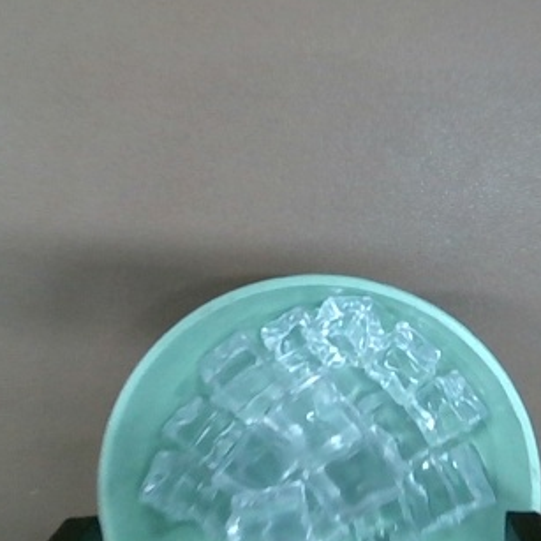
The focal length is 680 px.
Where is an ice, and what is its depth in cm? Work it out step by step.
Pixel: (402, 369)
Endpoints: (388, 349), (425, 382)
Apparent span = sqrt((425 - 388)**2 + (382 - 349)**2) = 50 px
Actual span ~ 1.6 cm
Distance = focal length * actual span / apparent span = 680 * 1.6 / 50 = 21.8 cm
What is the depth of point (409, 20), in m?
0.247
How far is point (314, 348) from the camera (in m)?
0.225
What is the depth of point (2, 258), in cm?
25.7
